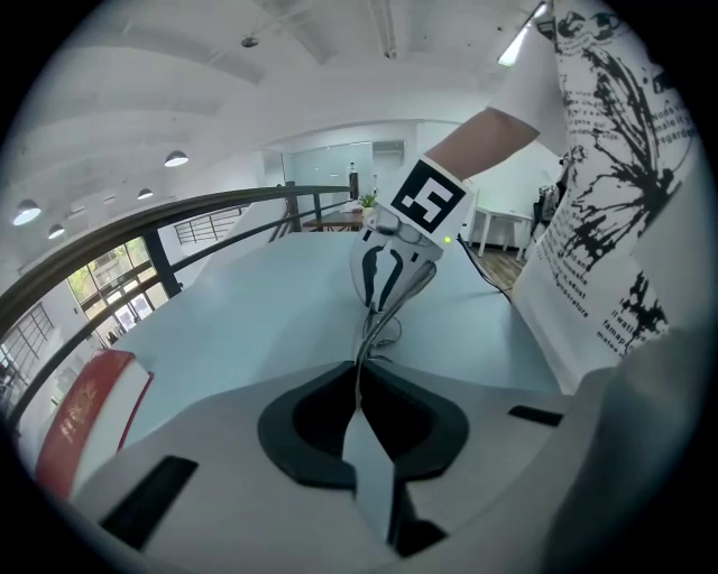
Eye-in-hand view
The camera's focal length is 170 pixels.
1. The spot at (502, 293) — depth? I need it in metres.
Somewhere near 0.285 metres.
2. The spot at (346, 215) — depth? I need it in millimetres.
That's 1512 millimetres.
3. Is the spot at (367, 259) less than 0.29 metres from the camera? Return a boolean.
true
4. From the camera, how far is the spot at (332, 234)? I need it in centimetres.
Somewhere near 73.4 centimetres.
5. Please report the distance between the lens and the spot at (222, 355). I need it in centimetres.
Roughly 19.4 centimetres from the viewpoint.
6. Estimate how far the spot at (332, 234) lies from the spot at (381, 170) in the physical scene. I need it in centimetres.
Somewhere around 498.9 centimetres.
